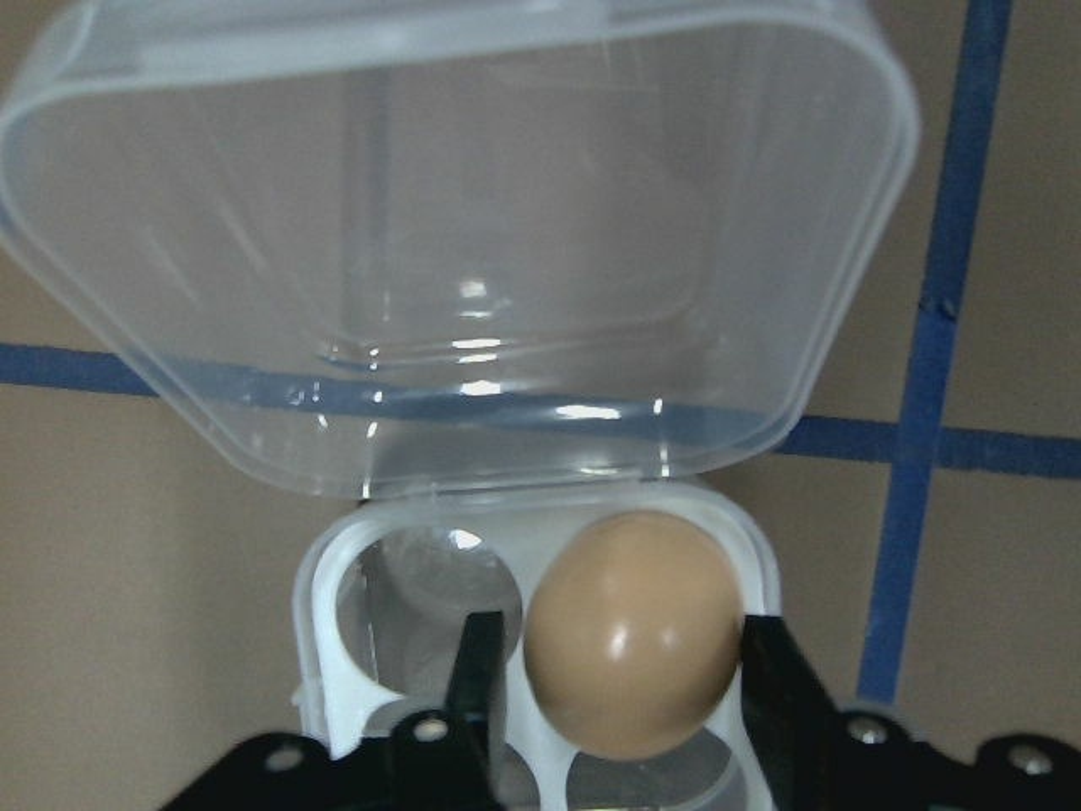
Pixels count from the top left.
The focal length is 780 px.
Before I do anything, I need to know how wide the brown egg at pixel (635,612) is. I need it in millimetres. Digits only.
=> 40
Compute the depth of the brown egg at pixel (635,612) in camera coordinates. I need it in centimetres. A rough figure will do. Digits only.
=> 15
